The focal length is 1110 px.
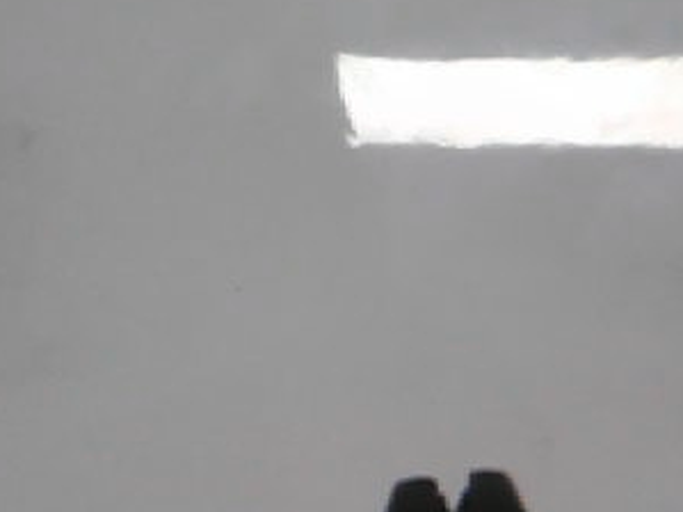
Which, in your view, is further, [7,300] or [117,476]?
[7,300]

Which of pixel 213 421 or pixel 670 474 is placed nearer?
pixel 670 474

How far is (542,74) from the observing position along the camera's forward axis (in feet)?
1.019

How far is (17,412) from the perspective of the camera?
303 mm

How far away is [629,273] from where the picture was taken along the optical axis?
11.27 inches

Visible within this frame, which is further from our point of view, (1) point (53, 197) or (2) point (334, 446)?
(1) point (53, 197)

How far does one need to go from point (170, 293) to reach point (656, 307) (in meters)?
0.129

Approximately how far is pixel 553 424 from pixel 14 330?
0.146m

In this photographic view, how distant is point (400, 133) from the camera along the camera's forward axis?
31.2 centimetres

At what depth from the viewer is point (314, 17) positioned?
0.330 meters

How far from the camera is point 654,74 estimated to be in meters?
0.304

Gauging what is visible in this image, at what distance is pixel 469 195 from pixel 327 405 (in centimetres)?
6.8

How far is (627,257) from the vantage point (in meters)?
0.288

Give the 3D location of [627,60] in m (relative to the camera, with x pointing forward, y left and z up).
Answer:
(0.307, -0.080, 0.055)

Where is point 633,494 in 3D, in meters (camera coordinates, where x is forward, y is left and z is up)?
(0.267, -0.071, -0.058)

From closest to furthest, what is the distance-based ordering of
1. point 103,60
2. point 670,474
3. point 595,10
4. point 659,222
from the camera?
point 670,474 < point 659,222 < point 595,10 < point 103,60

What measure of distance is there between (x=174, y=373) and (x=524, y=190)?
4.12 inches

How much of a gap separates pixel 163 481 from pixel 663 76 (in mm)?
172

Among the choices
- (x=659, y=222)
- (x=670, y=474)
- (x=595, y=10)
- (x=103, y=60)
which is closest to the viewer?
(x=670, y=474)

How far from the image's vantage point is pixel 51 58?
34.0 cm

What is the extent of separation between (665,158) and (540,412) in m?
0.078

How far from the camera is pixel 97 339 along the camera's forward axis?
12.06 inches

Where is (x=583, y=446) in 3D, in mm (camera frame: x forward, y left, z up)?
(273, -60, -47)
